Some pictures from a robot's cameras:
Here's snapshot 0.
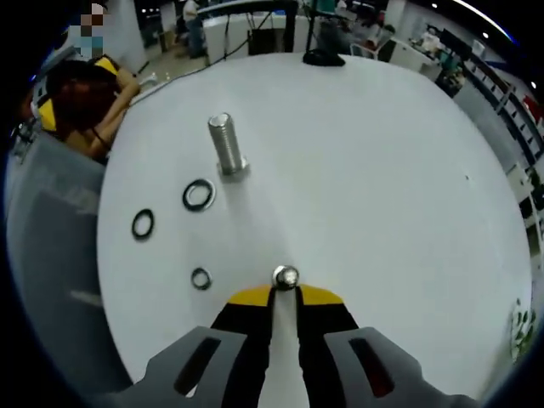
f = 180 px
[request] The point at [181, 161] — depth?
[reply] ~18.3 cm
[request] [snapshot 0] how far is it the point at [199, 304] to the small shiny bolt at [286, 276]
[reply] ~7.6 cm
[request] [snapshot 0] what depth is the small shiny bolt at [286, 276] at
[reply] ~13.1 cm
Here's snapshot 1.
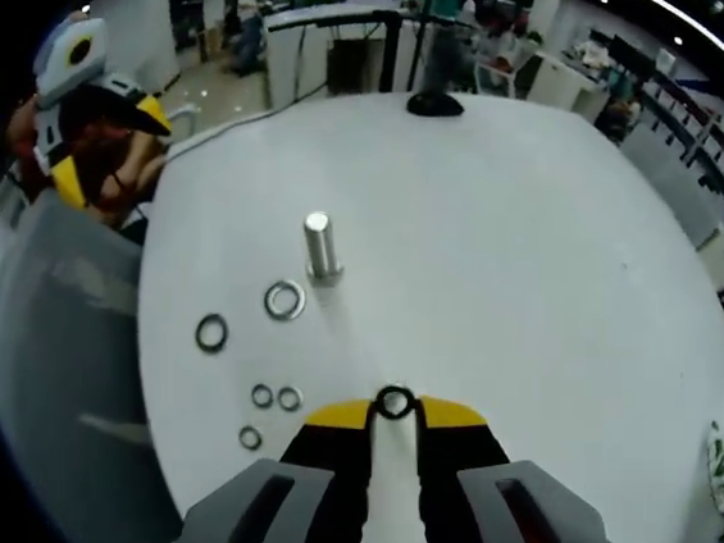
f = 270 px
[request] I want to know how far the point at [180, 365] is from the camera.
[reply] ~18.6 cm
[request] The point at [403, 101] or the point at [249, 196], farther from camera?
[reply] the point at [403, 101]
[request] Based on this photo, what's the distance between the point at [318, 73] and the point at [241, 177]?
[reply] ~180.0 cm
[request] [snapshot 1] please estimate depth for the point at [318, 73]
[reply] ~154.6 cm
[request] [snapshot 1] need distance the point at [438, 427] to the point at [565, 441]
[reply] ~19.6 cm
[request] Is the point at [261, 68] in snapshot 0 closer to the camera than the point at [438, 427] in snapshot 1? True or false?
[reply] false
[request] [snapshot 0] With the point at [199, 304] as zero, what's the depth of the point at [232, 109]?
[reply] ~10.1 cm
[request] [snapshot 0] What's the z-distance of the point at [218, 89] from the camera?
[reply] ~25.2 cm
